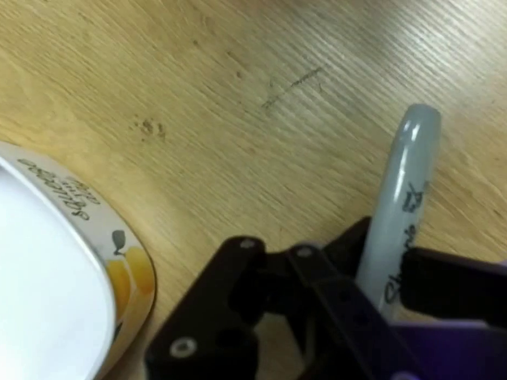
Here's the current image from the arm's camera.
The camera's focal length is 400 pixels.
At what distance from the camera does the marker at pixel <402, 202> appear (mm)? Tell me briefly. Around 138 millimeters.
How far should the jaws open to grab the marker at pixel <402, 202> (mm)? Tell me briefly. 16 millimeters
